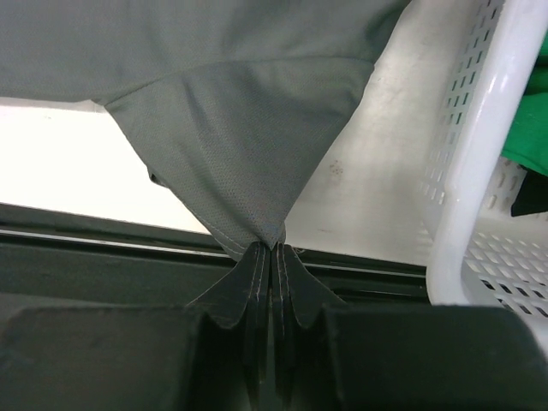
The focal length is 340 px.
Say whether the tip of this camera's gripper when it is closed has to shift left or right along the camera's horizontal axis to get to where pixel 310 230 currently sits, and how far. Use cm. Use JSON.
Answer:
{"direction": "right", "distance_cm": 3.0}

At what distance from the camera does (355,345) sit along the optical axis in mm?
30

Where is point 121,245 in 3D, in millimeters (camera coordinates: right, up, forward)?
(-105, -29, 234)

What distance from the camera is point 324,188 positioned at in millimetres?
231

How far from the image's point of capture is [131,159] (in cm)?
21.8

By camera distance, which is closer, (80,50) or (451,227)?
(451,227)

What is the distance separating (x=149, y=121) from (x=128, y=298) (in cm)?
12.9

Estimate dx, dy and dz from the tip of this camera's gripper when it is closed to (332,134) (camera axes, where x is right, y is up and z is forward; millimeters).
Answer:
(42, 64, 67)

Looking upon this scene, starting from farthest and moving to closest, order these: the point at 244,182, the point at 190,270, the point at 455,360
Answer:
1. the point at 190,270
2. the point at 244,182
3. the point at 455,360

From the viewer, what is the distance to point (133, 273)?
0.786 ft

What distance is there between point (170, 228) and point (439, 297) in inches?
6.66

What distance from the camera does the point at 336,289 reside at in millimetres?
247

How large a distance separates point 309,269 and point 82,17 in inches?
8.23

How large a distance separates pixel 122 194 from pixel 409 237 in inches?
7.99

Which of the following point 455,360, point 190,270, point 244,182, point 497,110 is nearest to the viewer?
point 455,360

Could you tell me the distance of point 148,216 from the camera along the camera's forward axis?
0.23 meters

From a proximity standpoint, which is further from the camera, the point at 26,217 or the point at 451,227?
the point at 26,217

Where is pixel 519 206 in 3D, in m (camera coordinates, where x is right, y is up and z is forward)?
(0.176, -0.002, 0.237)

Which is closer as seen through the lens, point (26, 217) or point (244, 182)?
point (244, 182)

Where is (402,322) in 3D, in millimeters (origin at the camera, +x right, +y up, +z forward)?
(12, -11, 32)

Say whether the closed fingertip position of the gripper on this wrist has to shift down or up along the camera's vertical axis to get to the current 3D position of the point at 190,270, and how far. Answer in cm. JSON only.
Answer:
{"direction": "down", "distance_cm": 2.9}

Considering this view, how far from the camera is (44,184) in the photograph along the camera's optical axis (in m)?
0.22

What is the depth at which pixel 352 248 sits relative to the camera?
0.799 ft

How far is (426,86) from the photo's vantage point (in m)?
0.22

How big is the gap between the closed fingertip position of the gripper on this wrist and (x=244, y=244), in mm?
16

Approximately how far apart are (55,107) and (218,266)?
14.7 cm

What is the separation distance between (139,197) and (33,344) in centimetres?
20.6
